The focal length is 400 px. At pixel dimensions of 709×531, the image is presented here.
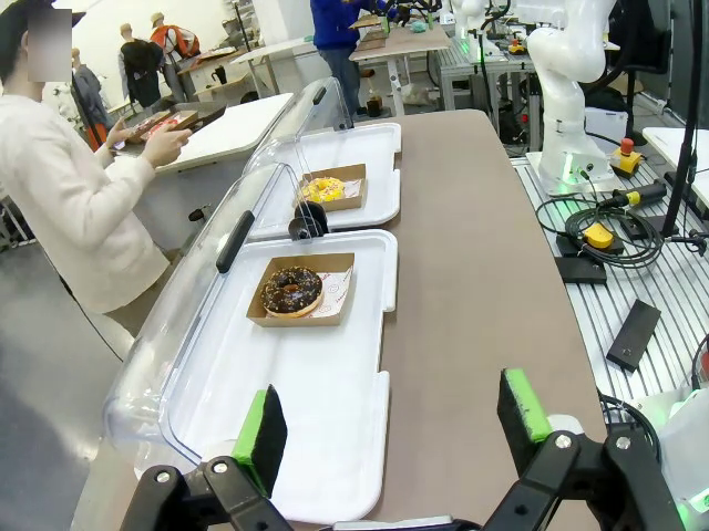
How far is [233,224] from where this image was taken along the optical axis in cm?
44.2

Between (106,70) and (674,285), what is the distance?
5321mm

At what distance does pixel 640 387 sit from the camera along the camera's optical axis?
1.651ft

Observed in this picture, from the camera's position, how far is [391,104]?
3.087 meters

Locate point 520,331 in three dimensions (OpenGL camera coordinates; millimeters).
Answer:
(214, -77, -483)

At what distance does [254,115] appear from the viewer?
4.997 ft

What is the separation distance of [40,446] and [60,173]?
5.553ft

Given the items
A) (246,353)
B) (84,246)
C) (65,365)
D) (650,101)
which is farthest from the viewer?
(650,101)

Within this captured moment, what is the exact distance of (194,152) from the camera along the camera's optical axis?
135.0 cm

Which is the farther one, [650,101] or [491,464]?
[650,101]

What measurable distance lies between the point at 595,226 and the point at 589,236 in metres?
0.037

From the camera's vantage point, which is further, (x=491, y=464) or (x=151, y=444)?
(x=491, y=464)

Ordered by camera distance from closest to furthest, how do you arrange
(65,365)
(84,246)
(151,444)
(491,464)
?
(151,444) < (491,464) < (84,246) < (65,365)

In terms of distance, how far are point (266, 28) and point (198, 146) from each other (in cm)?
236.2

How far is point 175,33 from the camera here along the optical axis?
337.0 centimetres

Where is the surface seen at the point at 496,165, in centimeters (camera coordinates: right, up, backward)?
(30.4, 22.5, -79.7)

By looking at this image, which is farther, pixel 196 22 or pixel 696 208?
pixel 196 22

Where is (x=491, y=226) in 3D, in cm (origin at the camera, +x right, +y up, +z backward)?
(23.2, 7.6, -65.0)

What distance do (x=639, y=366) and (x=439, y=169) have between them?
1.823 feet

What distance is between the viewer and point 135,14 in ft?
11.219

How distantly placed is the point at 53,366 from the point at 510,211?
239.7 centimetres

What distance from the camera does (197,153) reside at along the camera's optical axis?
1.330 metres

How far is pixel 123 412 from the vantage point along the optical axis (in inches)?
11.63
